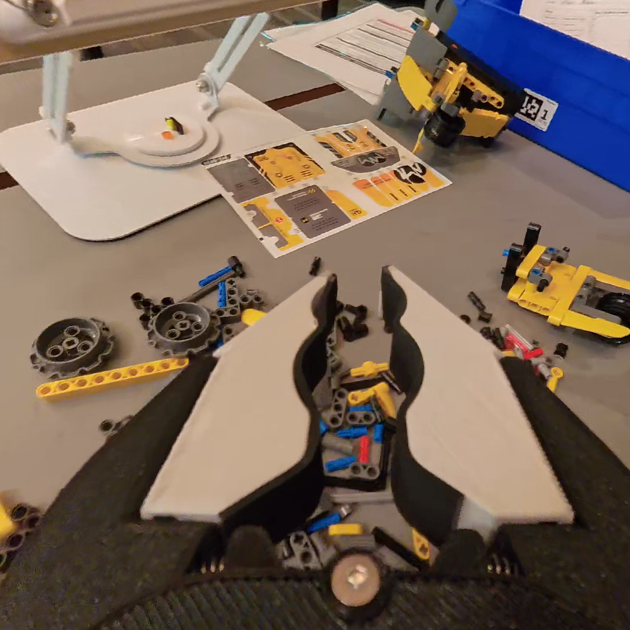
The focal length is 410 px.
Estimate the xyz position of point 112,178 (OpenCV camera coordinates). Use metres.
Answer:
(-0.154, -0.106, 0.344)

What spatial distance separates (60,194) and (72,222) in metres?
0.034

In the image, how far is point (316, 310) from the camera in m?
0.113

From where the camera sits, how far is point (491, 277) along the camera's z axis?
30.5cm

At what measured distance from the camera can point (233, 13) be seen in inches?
9.89

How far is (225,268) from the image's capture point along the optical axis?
288mm

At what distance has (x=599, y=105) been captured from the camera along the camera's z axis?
1.195 ft

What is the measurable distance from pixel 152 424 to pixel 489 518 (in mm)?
61

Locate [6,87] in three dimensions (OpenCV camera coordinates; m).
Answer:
(-0.280, -0.211, 0.423)

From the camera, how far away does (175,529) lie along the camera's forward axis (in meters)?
0.064

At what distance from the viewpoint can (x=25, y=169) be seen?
1.126 ft

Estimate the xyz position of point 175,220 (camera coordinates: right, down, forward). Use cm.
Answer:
(-10.1, -7.1, 32.4)

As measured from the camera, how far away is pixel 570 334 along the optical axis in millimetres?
274

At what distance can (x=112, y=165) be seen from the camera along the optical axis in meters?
0.355
